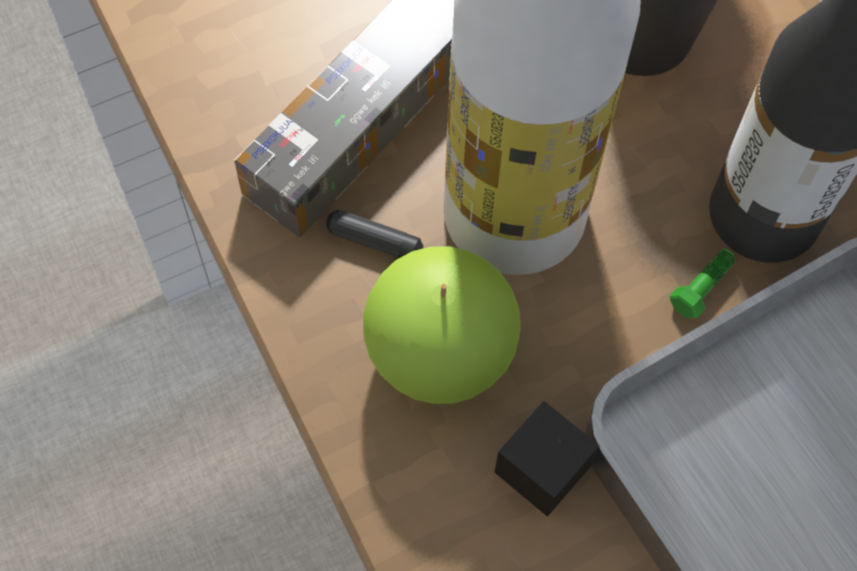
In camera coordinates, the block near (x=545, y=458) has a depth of 639 millimetres.
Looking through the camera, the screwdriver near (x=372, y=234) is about 708 millimetres away.
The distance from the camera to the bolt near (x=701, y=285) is 700 millimetres.
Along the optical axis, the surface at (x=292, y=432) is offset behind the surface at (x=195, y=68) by 896 millimetres.
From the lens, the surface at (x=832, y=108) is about 589 millimetres away.
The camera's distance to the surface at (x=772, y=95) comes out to 610 millimetres.
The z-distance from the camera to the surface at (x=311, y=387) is 688 millimetres.
